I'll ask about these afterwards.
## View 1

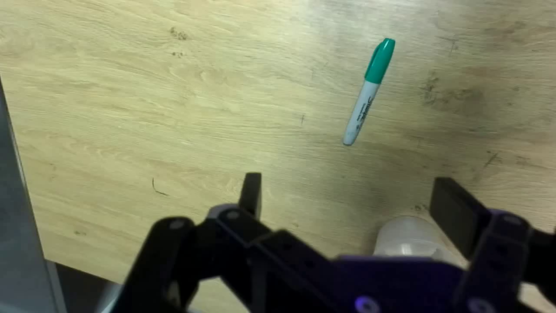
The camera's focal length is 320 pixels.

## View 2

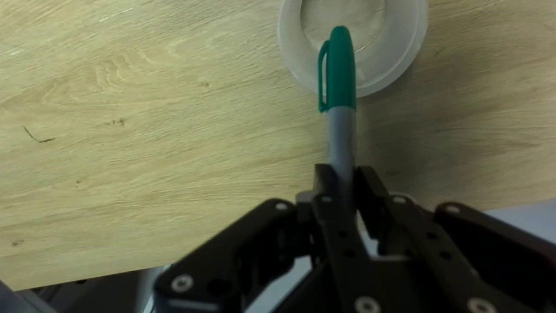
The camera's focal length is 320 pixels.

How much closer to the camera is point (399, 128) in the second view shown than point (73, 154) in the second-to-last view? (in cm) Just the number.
18.7
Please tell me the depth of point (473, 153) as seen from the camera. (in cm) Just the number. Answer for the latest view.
39.2
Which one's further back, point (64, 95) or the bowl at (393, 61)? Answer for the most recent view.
point (64, 95)
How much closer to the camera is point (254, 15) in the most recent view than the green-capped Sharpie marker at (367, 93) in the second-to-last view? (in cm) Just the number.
5.8
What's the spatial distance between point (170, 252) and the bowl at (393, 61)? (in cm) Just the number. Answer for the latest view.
44.5
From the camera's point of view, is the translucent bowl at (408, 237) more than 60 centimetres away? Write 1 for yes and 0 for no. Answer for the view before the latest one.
0
